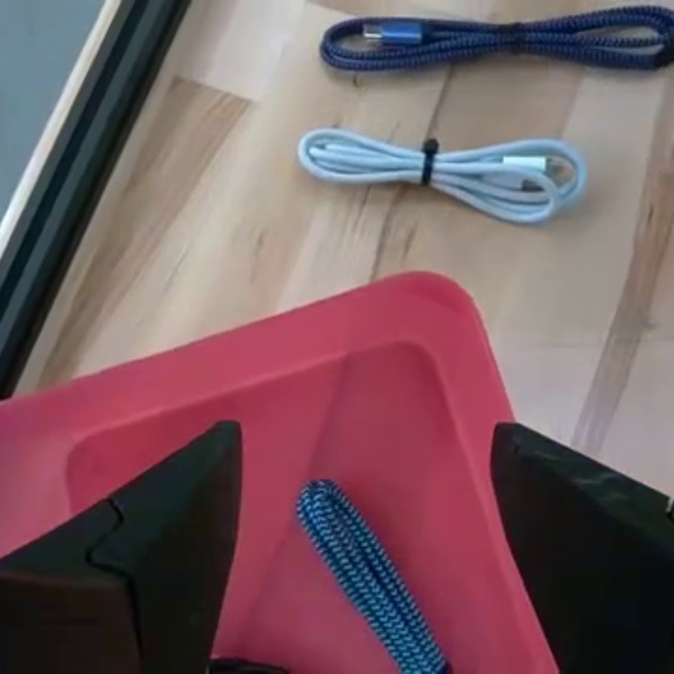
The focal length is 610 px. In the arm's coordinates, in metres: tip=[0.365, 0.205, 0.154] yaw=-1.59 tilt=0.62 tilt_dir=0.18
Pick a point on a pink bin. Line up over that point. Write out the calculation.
Pink bin: pixel (356, 380)
Going straight down, the gripper lands at: (389, 476)
Gap right in the picture ≈ -0.013 m
Gap up in the picture ≈ 0.039 m
Picture right, in the arm's axes = (cos(yaw), sin(yaw)) = (cos(-1.59), sin(-1.59)) = (-0.019, -1.000)
Picture up, in the arm's axes = (-sin(yaw), cos(yaw)) = (1.000, -0.019)
Move = gap right × picture right + gap up × picture up = -0.013 × (-0.019, -1.000) + 0.039 × (1.000, -0.019) = (0.039, 0.012) m
Goal = tip + move = (0.365, 0.205) + (0.039, 0.012) = (0.404, 0.217) m
Distance to move = √(0.039² + 0.012²) = 0.041 m
Lined up before moving (within 0.02 m)? 0.041 ≥ 0.02, so no
